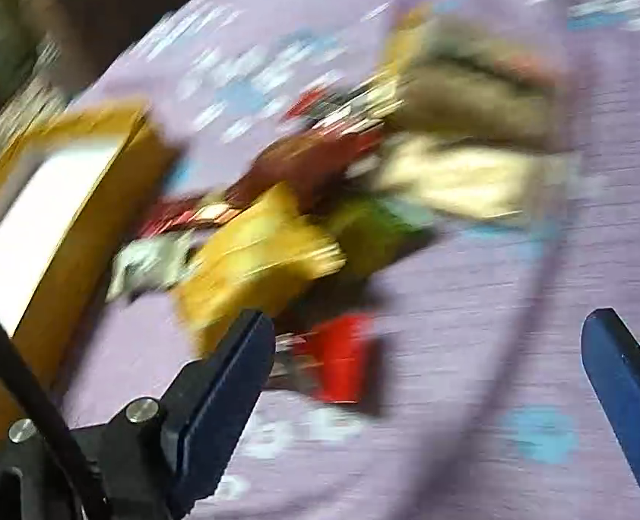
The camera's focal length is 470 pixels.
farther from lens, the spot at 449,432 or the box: the box
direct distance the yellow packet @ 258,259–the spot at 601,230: 6 inches
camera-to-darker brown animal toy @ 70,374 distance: not found
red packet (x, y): 346,358
